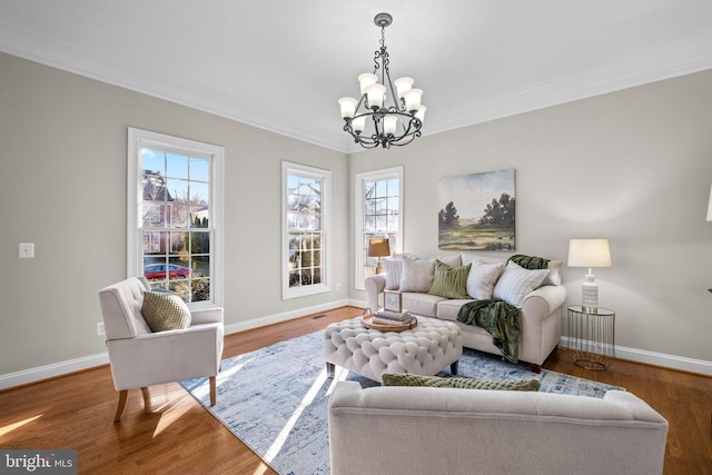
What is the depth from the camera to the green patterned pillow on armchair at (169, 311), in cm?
242.8
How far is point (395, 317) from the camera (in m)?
2.785
